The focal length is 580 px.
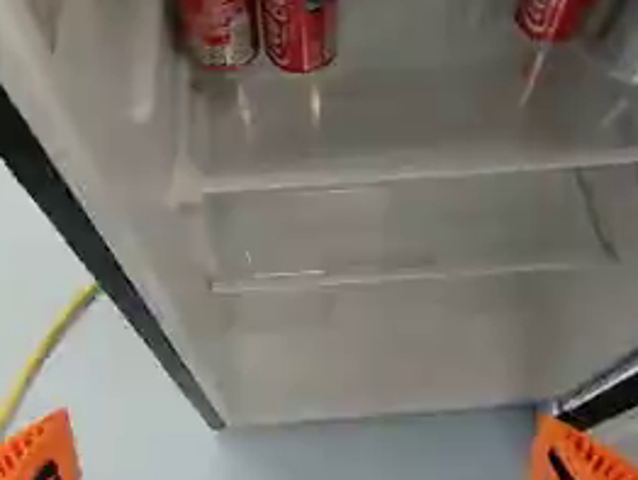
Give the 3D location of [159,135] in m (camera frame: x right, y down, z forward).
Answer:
(-0.102, -0.065, 0.378)

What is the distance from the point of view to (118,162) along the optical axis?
29.4 centimetres

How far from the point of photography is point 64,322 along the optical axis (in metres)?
0.76

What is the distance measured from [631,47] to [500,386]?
41.9 cm

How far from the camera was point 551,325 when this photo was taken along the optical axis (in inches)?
27.64

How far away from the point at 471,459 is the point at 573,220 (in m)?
0.30

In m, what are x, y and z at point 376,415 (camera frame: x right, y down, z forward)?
(0.070, 0.217, 0.698)

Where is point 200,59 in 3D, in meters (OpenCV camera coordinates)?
(-0.086, -0.129, 0.435)

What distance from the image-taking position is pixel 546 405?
719mm

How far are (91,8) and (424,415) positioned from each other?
1.925 feet

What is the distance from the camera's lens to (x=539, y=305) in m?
0.72

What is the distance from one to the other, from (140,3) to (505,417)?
598 mm

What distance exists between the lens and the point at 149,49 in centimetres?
35.7

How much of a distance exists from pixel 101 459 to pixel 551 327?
56.8 centimetres

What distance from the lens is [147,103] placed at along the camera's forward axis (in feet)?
1.13

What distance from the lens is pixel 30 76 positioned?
0.21m

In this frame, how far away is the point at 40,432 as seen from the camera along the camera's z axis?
154mm
